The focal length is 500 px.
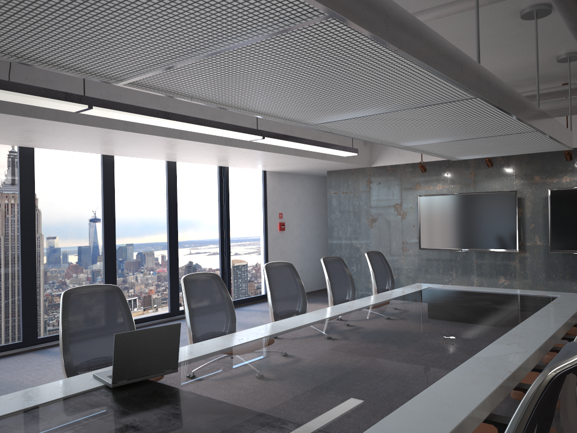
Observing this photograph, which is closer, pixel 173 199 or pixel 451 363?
pixel 451 363

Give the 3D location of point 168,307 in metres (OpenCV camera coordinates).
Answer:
(-1.94, 1.46, 8.04)

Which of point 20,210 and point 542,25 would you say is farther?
point 20,210

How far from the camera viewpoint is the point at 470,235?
8.14 m

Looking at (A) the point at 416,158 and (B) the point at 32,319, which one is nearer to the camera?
(B) the point at 32,319

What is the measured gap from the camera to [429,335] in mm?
3469

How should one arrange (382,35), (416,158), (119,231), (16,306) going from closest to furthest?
(382,35)
(16,306)
(119,231)
(416,158)

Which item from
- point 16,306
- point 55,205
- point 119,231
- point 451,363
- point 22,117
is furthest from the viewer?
point 119,231

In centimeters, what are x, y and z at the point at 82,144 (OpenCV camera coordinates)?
(-249, -87, 604)

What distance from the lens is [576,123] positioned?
731 cm

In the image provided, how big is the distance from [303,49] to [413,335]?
7.14 ft

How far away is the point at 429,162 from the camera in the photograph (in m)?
8.70

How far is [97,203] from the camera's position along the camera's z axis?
710 cm

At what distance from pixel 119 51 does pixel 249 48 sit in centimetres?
56

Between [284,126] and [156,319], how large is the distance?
3.59 m

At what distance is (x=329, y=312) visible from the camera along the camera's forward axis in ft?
14.5

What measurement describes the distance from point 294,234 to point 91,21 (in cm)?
883

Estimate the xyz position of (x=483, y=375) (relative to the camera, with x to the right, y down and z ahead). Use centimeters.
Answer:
(100, 82, 257)

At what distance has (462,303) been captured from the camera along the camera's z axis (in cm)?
475

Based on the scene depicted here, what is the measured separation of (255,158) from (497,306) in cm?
435

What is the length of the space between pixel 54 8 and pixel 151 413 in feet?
5.38

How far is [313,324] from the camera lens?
12.9 ft

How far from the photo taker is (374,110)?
344 centimetres
